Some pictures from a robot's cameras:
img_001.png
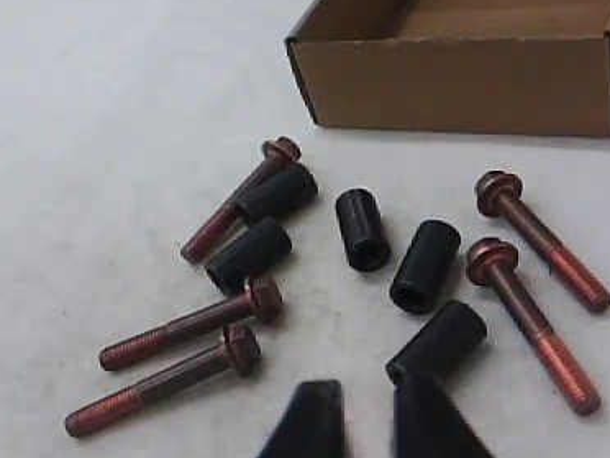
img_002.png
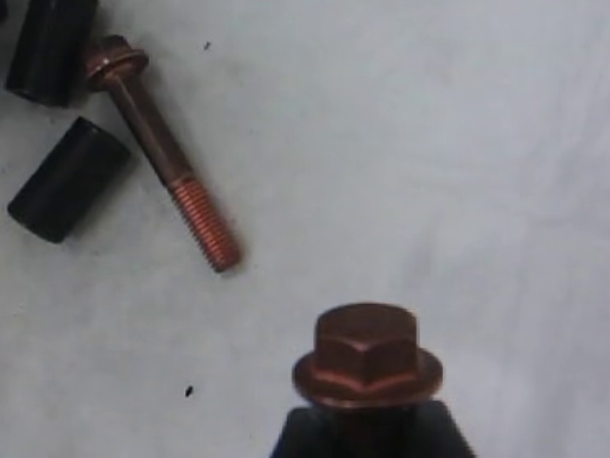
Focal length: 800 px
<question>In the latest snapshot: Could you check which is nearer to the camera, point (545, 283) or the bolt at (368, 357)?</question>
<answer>the bolt at (368, 357)</answer>
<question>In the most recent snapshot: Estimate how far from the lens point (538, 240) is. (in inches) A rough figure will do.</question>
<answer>9 inches</answer>
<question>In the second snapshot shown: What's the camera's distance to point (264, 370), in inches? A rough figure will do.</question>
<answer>9 inches</answer>
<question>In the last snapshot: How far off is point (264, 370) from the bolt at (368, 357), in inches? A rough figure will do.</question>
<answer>6 inches</answer>
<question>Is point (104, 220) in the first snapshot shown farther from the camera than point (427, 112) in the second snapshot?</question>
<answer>yep</answer>
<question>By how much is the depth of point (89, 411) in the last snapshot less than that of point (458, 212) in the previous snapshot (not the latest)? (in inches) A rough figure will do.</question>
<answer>3 inches</answer>
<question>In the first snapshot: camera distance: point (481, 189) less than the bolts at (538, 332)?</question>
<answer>nope</answer>
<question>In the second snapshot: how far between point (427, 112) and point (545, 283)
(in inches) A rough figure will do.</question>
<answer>2 inches</answer>
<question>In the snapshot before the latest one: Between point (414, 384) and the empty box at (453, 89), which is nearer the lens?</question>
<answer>point (414, 384)</answer>
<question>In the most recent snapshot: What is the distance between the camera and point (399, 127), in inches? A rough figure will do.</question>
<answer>9 inches</answer>
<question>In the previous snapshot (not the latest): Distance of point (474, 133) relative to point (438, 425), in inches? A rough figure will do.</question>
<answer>10 inches</answer>
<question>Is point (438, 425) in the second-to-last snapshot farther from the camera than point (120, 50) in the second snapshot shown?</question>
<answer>nope</answer>
